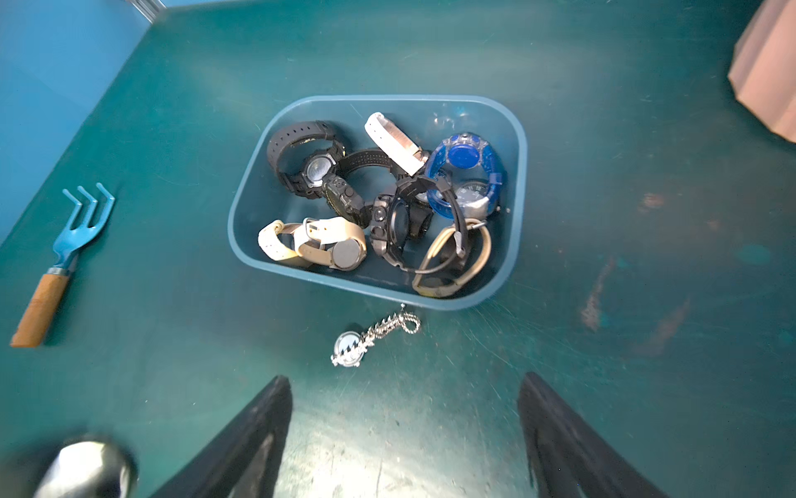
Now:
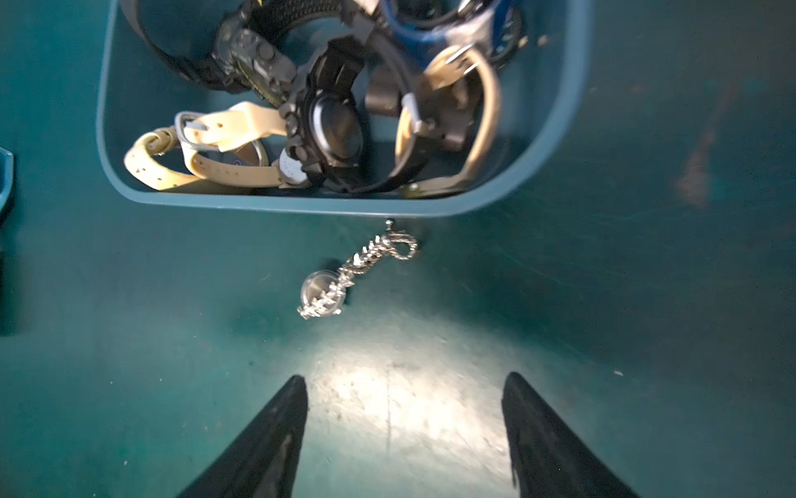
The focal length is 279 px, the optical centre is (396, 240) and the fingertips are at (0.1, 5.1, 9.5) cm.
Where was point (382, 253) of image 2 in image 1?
[396, 326]
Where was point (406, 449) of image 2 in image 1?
[391, 485]
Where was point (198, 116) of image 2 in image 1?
[313, 220]
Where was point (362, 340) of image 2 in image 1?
[370, 390]
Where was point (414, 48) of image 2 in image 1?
[437, 208]
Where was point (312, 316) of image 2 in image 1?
[340, 364]
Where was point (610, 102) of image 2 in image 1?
[545, 255]
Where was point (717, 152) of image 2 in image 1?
[603, 297]
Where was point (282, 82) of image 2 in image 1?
[354, 209]
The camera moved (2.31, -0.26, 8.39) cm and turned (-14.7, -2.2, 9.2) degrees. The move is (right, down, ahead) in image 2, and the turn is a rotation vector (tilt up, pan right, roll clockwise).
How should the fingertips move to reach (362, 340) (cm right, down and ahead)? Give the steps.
In image 1: (370, 390)
Lens distortion: small
With the camera's turn undone = (370, 390) rotated by (14.7, 2.2, -9.2) degrees = (399, 309)
Shift in x = 399 − 362 = 37 px
Pixels from centre = 399 − 396 = 3 px
Depth = (focal length × move right − pixels from centre × move ahead) / shift = (279 × 2.31 − 3 × 8.39) / 37 = (644.49 − 25.17) / 37 = 619.32 / 37 = 16.7 cm
Right of the camera ≈ -2.0 cm
Down from the camera ≈ 5.6 cm
From the fingertips = (right, down, depth) − fingertips = (-2.0, 5.6, 16.7) − (0.1, 5.1, 9.5) = (-2.1, 0.5, 7.2) cm
Between the fingers? no
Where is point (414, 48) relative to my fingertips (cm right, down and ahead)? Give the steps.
In image 1: (437, 208)
Lens distortion: small, but non-square pixels can throw off triangulation
Depth by eye ≈ 13.7 cm
Right of the camera ≈ 0.9 cm
Down from the camera ≈ -8.8 cm
From the fingertips = (right, down, depth) − fingertips = (0.9, -8.8, 13.7) − (0.1, 5.1, 9.5) = (0.8, -13.9, 4.2) cm
Between the fingers? no
